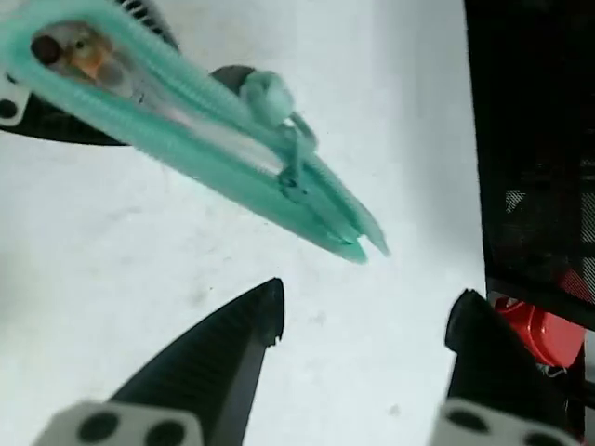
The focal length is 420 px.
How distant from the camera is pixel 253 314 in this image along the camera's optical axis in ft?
0.389

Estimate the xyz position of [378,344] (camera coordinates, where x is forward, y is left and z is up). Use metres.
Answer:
(0.446, -0.077, -0.129)

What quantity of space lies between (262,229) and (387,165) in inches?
6.20

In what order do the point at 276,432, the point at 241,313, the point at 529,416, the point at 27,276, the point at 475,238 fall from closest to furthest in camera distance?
1. the point at 529,416
2. the point at 241,313
3. the point at 27,276
4. the point at 276,432
5. the point at 475,238

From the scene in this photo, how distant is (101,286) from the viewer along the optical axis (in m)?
0.286

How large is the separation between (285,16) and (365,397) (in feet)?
1.236

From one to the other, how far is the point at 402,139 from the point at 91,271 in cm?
31.6

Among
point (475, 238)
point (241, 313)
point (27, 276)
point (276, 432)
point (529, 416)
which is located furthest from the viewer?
point (475, 238)

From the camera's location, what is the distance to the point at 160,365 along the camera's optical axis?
0.094 metres

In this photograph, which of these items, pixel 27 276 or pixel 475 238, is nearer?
pixel 27 276

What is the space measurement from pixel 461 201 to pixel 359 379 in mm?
241

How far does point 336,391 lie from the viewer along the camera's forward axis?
41.8cm

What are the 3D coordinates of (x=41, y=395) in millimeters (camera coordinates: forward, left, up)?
(271, 172, -111)

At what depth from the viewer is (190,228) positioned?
317mm

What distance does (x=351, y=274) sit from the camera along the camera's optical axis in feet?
1.364

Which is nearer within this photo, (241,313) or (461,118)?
(241,313)

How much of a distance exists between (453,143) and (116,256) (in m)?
0.380

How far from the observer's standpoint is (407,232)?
0.458 m

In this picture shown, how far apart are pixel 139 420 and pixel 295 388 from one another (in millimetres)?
336

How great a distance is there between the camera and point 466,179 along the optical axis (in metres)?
0.508

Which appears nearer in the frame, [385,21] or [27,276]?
[27,276]

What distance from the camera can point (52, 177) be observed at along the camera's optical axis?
10.39 inches

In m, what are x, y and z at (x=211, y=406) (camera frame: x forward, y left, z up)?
(0.084, 0.019, -0.037)
